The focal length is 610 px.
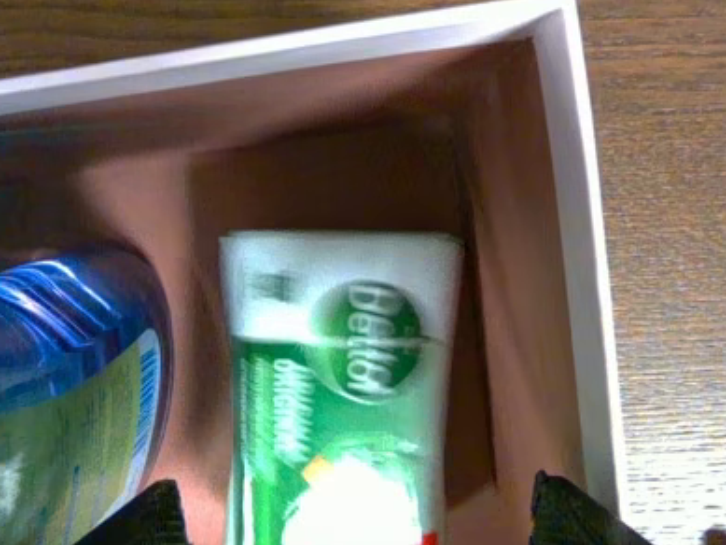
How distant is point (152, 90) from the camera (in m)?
0.082

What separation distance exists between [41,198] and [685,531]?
0.702ft

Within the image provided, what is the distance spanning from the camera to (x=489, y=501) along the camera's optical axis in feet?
0.585

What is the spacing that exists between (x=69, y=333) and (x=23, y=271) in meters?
0.030

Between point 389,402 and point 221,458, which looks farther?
point 221,458

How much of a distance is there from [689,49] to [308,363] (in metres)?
0.135

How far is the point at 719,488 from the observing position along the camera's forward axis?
18.0 cm

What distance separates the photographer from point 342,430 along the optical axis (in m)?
0.144

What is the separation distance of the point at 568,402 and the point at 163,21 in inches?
5.57

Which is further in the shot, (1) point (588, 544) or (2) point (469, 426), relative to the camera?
(2) point (469, 426)

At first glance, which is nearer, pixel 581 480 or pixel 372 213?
pixel 581 480

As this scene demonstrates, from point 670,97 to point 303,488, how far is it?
0.475 feet

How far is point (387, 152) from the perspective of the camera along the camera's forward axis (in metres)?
0.169

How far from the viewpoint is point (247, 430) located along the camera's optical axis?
14.8cm

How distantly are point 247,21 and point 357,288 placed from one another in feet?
0.263

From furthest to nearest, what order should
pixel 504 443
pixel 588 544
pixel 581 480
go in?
pixel 504 443
pixel 581 480
pixel 588 544

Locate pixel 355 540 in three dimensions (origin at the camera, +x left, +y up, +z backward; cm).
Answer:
(0.2, -6.5, -14.5)

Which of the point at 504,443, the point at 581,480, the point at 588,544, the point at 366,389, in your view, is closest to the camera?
the point at 588,544

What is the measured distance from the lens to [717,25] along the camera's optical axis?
16.8 cm

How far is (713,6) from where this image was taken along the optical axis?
0.549 feet

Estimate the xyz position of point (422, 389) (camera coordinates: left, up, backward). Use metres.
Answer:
(-0.014, -0.028, -0.144)

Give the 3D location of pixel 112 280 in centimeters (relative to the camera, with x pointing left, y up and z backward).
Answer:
(6.2, -0.2, -14.9)

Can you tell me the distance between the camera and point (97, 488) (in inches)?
4.68
